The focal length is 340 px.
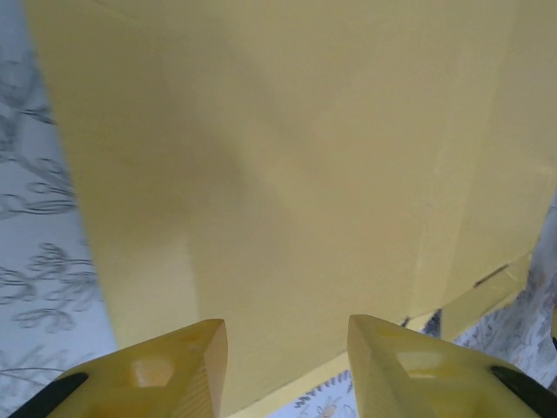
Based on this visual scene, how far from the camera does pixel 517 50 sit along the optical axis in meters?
0.19

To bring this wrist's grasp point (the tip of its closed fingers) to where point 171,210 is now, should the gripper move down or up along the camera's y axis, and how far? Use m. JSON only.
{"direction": "up", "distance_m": 0.034}

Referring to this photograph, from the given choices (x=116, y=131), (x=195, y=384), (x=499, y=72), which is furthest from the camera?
(x=499, y=72)

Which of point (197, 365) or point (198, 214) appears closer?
point (197, 365)

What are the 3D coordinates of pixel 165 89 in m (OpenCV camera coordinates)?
(-0.034, -0.036, 0.100)

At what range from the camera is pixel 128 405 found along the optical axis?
0.06m

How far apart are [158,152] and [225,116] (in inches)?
0.98

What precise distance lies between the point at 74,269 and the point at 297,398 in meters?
0.15

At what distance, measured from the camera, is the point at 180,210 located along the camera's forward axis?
117 mm

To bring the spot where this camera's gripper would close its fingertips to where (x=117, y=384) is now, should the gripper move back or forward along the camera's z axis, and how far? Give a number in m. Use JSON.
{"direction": "back", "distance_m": 0.030}

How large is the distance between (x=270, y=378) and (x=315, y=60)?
0.15 meters

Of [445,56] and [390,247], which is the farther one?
[390,247]

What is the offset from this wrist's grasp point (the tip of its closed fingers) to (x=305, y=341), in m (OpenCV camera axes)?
(0.011, 0.037, 0.088)

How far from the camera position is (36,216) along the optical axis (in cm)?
9.4

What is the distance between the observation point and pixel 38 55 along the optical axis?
0.270 ft

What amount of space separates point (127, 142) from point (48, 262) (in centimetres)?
4.3

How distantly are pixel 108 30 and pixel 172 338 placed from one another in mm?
80

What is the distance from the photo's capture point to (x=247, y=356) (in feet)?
0.53

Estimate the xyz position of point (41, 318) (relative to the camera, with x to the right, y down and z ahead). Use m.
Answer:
(-0.075, 0.034, 0.105)

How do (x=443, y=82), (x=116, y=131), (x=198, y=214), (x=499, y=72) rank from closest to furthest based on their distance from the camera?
(x=116, y=131)
(x=198, y=214)
(x=443, y=82)
(x=499, y=72)

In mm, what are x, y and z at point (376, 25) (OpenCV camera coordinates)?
(37, -72, 132)

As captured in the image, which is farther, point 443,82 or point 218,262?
point 443,82

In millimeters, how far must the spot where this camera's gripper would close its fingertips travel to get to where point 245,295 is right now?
56

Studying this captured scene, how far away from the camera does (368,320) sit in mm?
86

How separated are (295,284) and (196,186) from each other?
0.235 feet

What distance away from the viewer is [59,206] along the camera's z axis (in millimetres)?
97

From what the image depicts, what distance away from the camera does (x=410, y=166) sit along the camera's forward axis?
0.17m
